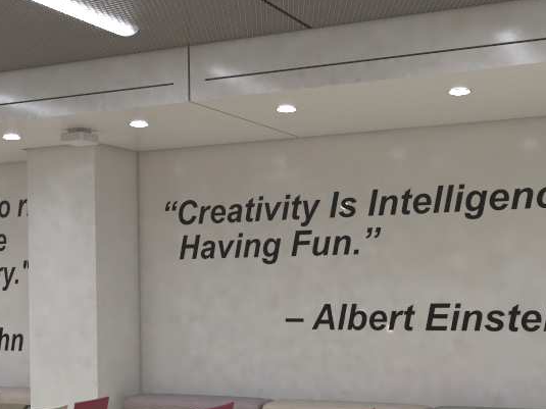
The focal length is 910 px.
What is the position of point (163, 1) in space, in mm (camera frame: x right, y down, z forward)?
(-821, -1530, 7051)

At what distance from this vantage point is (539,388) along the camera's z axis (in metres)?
9.01

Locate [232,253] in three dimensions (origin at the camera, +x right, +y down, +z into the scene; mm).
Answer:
(-481, 583, 10739)

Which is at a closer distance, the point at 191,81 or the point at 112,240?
the point at 191,81

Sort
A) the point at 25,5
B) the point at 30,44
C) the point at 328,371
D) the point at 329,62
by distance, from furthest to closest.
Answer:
1. the point at 328,371
2. the point at 30,44
3. the point at 329,62
4. the point at 25,5

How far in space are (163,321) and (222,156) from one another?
7.05ft

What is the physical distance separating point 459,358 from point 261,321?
2.39 m

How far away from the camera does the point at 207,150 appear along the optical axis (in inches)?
432

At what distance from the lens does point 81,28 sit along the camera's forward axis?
776cm

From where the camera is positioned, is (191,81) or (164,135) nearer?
(191,81)

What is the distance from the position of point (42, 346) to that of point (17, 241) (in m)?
1.93

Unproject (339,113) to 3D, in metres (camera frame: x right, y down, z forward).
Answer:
(0.65, -0.89, 8.96)

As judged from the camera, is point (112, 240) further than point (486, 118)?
Yes

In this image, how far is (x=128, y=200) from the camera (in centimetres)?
1120

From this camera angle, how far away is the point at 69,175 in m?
10.8

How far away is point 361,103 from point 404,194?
171 cm

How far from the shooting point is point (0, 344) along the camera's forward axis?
40.2ft

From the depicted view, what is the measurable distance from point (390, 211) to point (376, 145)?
0.75 meters

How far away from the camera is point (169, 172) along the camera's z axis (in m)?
11.2

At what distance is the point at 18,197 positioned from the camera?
12.3 metres

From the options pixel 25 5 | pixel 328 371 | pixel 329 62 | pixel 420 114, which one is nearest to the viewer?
pixel 25 5

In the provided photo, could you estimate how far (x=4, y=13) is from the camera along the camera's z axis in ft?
24.1

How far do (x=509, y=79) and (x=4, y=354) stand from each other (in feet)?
25.9
